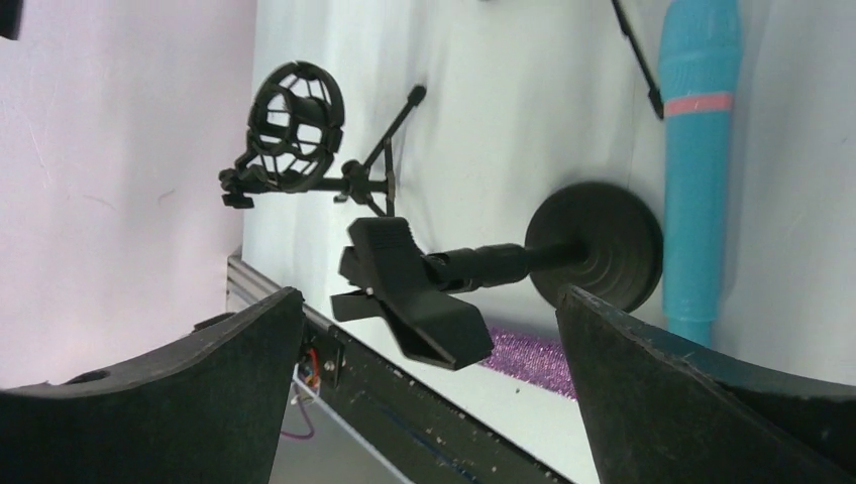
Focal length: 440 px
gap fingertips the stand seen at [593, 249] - 216 mm
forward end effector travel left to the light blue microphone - 169 mm
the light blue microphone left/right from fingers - right 158 mm
